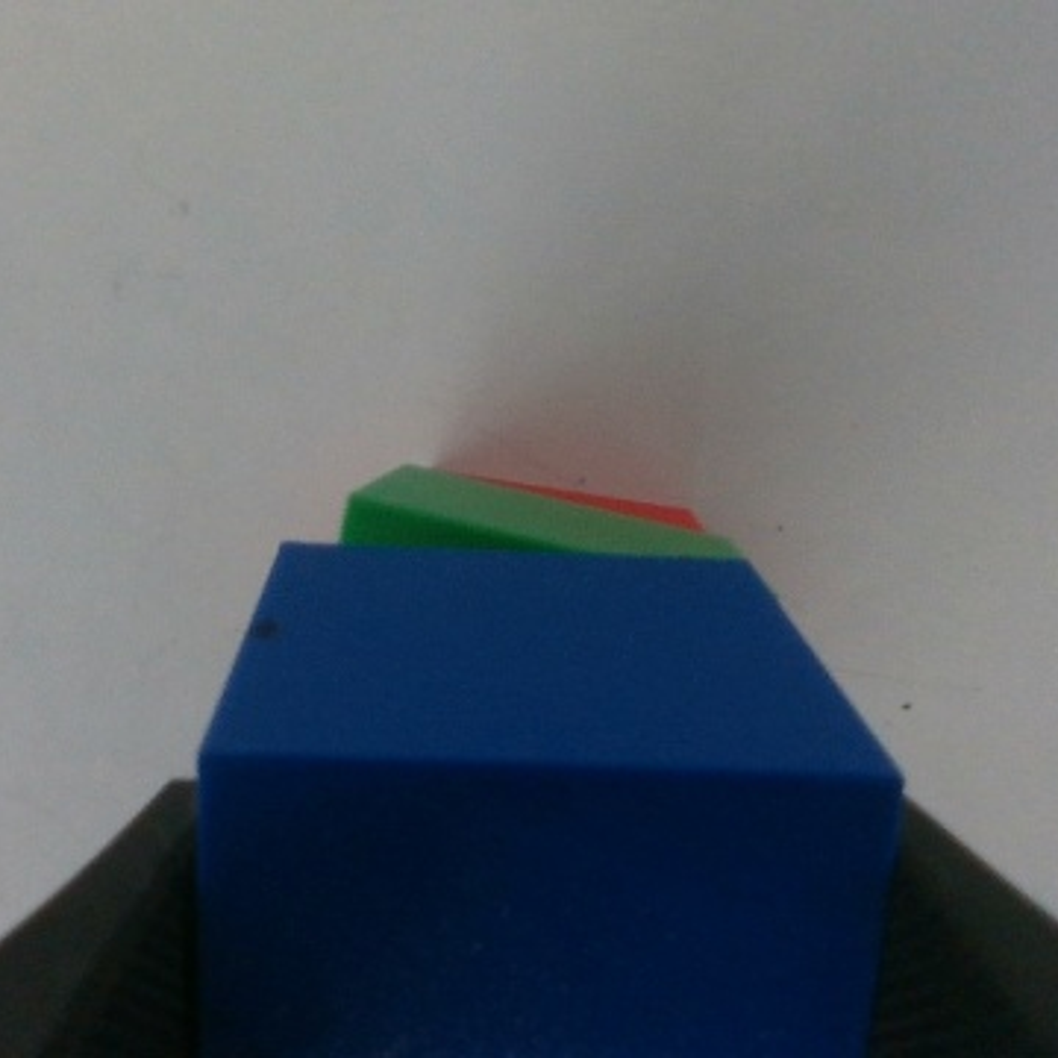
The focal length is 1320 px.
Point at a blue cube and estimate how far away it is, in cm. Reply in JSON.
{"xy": [553, 783], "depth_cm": 9.9}
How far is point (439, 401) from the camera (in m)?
0.25
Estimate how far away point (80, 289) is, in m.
0.25
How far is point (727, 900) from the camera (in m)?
0.10
